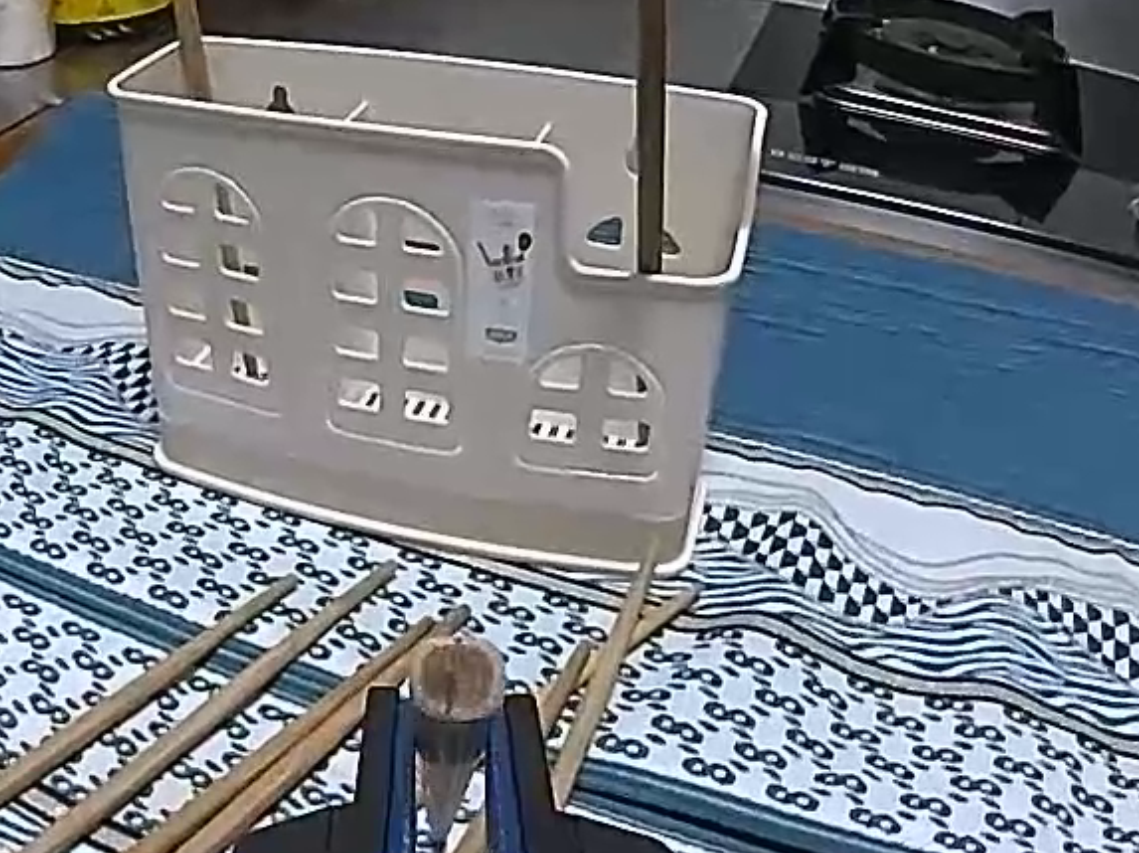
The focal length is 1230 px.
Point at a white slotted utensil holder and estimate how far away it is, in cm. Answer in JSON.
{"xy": [410, 331], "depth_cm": 36.3}
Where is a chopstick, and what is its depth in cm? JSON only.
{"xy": [165, 671], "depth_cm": 35.0}
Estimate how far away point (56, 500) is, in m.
0.417
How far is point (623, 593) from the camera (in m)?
0.383
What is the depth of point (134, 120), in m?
0.356
